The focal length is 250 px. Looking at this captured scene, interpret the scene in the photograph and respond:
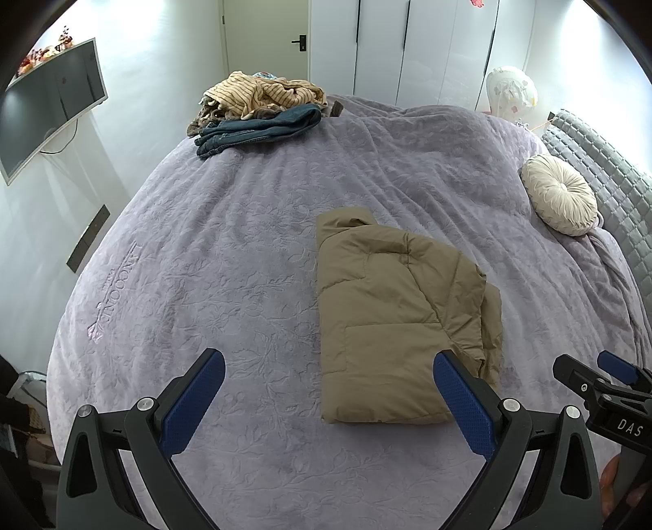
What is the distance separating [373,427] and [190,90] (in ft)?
8.175

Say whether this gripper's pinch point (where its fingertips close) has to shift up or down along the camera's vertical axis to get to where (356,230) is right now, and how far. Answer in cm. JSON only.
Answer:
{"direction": "up", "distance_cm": 11.2}

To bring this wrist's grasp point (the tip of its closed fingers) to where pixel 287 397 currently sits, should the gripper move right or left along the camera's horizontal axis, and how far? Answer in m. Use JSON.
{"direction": "left", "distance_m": 0.060}

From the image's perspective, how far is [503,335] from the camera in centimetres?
41.7

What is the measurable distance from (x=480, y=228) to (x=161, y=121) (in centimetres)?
206.1

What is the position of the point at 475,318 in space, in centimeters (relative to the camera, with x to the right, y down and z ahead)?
(22.1, 6.0, 32.5)

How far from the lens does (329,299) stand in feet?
1.188

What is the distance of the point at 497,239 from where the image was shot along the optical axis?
0.591 meters

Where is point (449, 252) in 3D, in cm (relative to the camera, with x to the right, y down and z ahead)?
(18.5, -3.9, 34.8)

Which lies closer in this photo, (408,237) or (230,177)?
(408,237)

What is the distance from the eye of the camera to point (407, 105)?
1747 mm

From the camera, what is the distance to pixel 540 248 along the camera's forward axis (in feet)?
1.886

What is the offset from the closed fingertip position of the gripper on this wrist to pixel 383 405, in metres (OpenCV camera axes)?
(0.066, 0.116, 0.134)

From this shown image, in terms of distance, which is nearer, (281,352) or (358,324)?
(358,324)

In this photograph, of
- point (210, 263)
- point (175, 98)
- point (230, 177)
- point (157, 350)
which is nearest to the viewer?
point (157, 350)

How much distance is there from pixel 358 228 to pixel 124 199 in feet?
5.307

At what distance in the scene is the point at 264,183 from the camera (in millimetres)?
637

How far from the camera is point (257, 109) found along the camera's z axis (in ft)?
2.493

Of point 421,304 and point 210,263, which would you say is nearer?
point 421,304

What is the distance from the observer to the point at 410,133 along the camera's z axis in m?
0.765

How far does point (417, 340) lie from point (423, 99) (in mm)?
2252

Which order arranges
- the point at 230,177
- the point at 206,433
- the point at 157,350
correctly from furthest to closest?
1. the point at 230,177
2. the point at 157,350
3. the point at 206,433

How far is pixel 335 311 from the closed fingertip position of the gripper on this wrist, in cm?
21.3

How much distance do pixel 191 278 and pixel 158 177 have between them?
47.3 cm

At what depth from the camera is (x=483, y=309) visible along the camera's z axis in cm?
34.8

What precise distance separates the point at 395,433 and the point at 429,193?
1.932 ft

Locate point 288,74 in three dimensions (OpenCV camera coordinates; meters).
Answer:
(-0.346, -1.809, 1.669)
